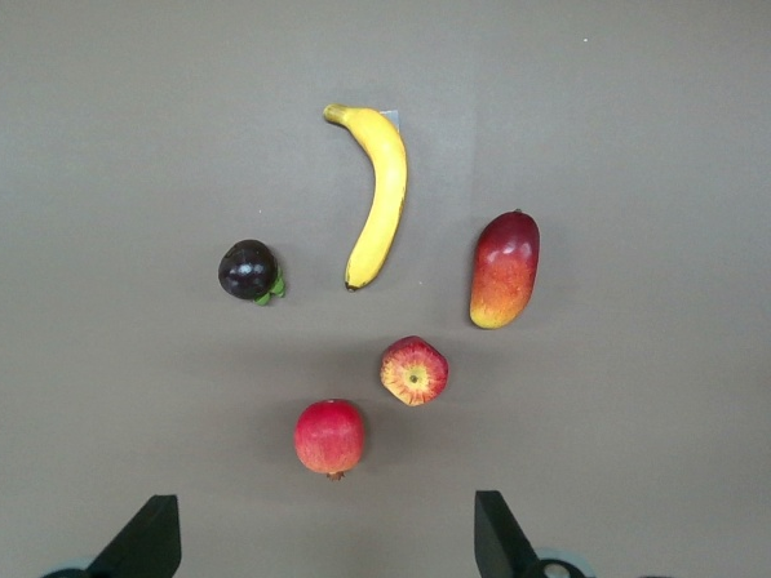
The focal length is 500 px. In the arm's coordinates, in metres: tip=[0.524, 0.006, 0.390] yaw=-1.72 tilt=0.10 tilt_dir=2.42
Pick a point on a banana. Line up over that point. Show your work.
Banana: pixel (380, 194)
Going straight down, the gripper lands at: (372, 309)
Error right in the picture ~ 0.011 m
Error up in the picture ~ 0.123 m
Picture right, in the arm's axes = (cos(yaw), sin(yaw)) = (cos(-1.72), sin(-1.72)) = (-0.149, -0.989)
Picture up, in the arm's axes = (-sin(yaw), cos(yaw)) = (0.989, -0.149)
Move = error right * picture right + error up * picture up = 0.011 * (-0.149, -0.989) + 0.123 * (0.989, -0.149) = (0.120, -0.029) m
Target = tip + move = (0.524, 0.006) + (0.120, -0.029) = (0.644, -0.023) m
Length of the move = sqrt(0.120**2 + (-0.029)**2) = 0.123 m
Lined up to begin with (within 0.02 m)? 0.123 >= 0.02, so no
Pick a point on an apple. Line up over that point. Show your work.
Apple: pixel (416, 369)
Going straight down, the gripper lands at: (372, 309)
Error right in the picture ~ 0.045 m
Error up in the picture ~ -0.052 m
Picture right, in the arm's axes = (cos(yaw), sin(yaw)) = (cos(-1.72), sin(-1.72)) = (-0.149, -0.989)
Picture up, in the arm's axes = (-sin(yaw), cos(yaw)) = (0.989, -0.149)
Move = error right * picture right + error up * picture up = 0.045 * (-0.149, -0.989) + (-0.052) * (0.989, -0.149) = (-0.058, -0.037) m
Target = tip + move = (0.524, 0.006) + (-0.058, -0.037) = (0.466, -0.031) m
Length of the move = sqrt((-0.058)**2 + (-0.037)**2) = 0.069 m
Lined up to begin with (within 0.02 m)? 0.069 >= 0.02, so no
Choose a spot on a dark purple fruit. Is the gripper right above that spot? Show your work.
Dark purple fruit: pixel (251, 270)
Going straight down, the gripper lands at: (372, 309)
Error right in the picture ~ -0.120 m
Error up in the picture ~ 0.050 m
Picture right, in the arm's axes = (cos(yaw), sin(yaw)) = (cos(-1.72), sin(-1.72)) = (-0.149, -0.989)
Picture up, in the arm's axes = (-sin(yaw), cos(yaw)) = (0.989, -0.149)
Move = error right * picture right + error up * picture up = -0.120 * (-0.149, -0.989) + 0.050 * (0.989, -0.149) = (0.067, 0.111) m
Target = tip + move = (0.524, 0.006) + (0.067, 0.111) = (0.591, 0.117) m
Length of the move = sqrt(0.067**2 + 0.111**2) = 0.130 m
Lined up (within 0.02 m)? 0.130 >= 0.02, so no
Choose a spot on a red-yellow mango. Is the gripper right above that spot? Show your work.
Red-yellow mango: pixel (506, 270)
Going straight down, the gripper lands at: (372, 309)
Error right in the picture ~ 0.133 m
Error up in the picture ~ 0.046 m
Picture right, in the arm's axes = (cos(yaw), sin(yaw)) = (cos(-1.72), sin(-1.72)) = (-0.149, -0.989)
Picture up, in the arm's axes = (-sin(yaw), cos(yaw)) = (0.989, -0.149)
Move = error right * picture right + error up * picture up = 0.133 * (-0.149, -0.989) + 0.046 * (0.989, -0.149) = (0.026, -0.138) m
Target = tip + move = (0.524, 0.006) + (0.026, -0.138) = (0.550, -0.132) m
Length of the move = sqrt(0.026**2 + (-0.138)**2) = 0.140 m
Lined up (within 0.02 m)? 0.140 >= 0.02, so no
